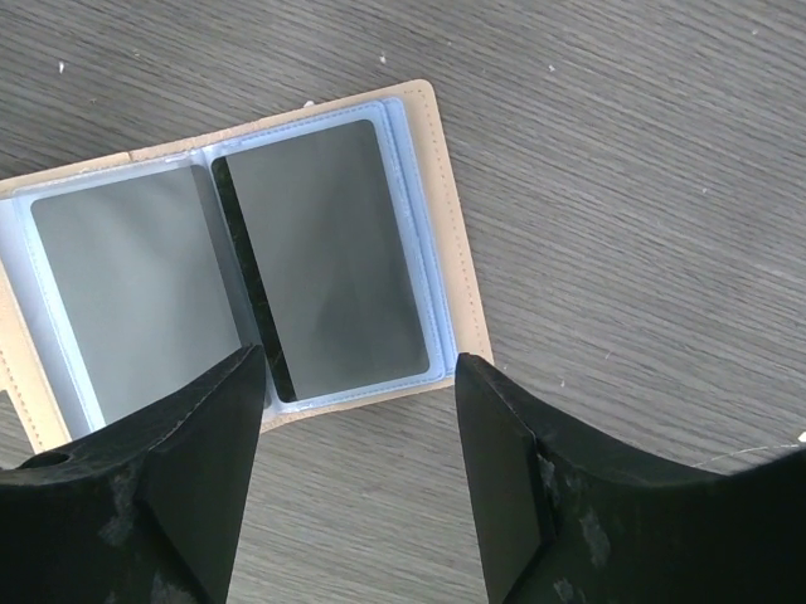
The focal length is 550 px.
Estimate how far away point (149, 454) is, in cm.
7.8
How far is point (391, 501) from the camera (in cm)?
20.9
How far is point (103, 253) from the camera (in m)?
0.17
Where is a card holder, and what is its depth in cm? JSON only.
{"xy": [249, 239], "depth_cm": 17.7}
